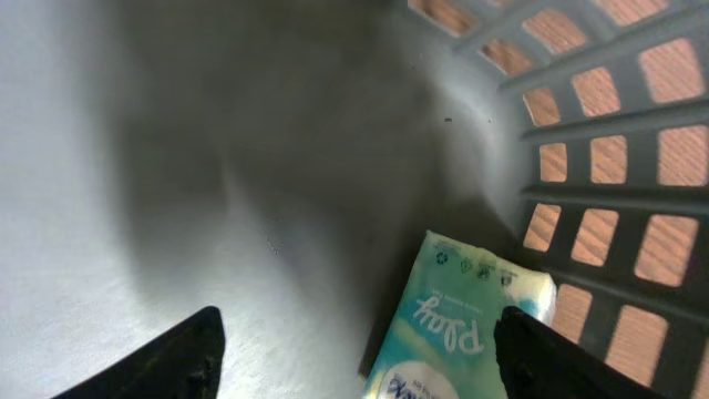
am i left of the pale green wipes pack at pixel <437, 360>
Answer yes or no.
Yes
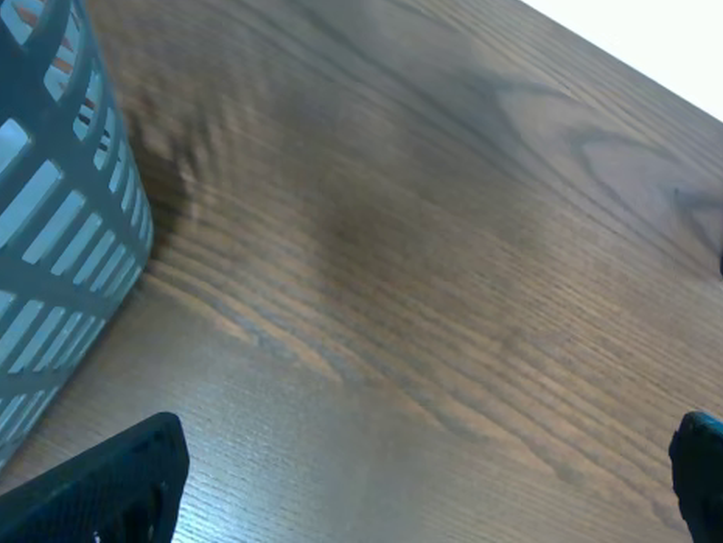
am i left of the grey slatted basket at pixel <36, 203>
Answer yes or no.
No
